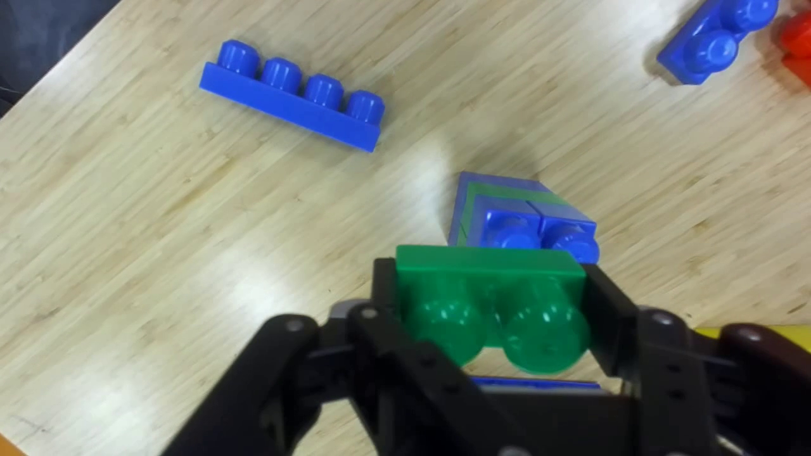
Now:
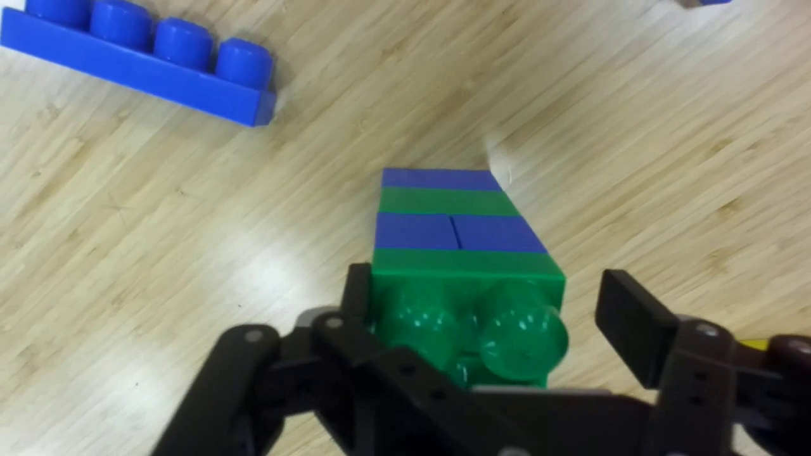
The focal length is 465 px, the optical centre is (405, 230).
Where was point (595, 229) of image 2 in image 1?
[605, 238]
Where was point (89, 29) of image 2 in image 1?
[260, 78]
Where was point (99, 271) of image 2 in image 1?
[221, 259]
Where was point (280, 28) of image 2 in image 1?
[390, 84]
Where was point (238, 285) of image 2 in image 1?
[330, 274]
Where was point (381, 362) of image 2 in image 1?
on the gripper
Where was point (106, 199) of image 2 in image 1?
[238, 202]
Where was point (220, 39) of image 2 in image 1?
[346, 90]
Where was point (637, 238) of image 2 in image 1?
[636, 246]
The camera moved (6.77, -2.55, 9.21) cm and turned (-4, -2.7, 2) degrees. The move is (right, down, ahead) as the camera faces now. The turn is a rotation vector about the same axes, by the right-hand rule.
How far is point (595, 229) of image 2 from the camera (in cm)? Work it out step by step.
Match in image 1: (605, 238)
Lens distortion: small
Corrected for the turn = (605, 238) rotated by (4, 2.7, -2) degrees = (632, 198)
Disparity in x = 632 - 595 = 37 px
Pixels from centre = 632 - 405 = 227 px
Depth = (focal length * move right - pixels from centre * move ahead) / disparity = (465 * 6.77 - 227 * 9.21) / 37 = (3148.05 - 2090.67) / 37 = 1057.38 / 37 = 28.6 cm
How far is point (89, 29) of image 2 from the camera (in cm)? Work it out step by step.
Match in image 1: (260, 78)
Lens distortion: small
Corrected for the turn = (260, 78) rotated by (4, 2.7, -2) degrees = (275, 48)
Disparity in x = 275 - 89 = 186 px
Pixels from centre = 275 - 405 = -130 px
Depth = (focal length * move right - pixels from centre * move ahead) / disparity = (465 * 6.77 - (-130) * 9.21) / 186 = (3148.05 - (-1197.3)) / 186 = 4345.35 / 186 = 23.4 cm
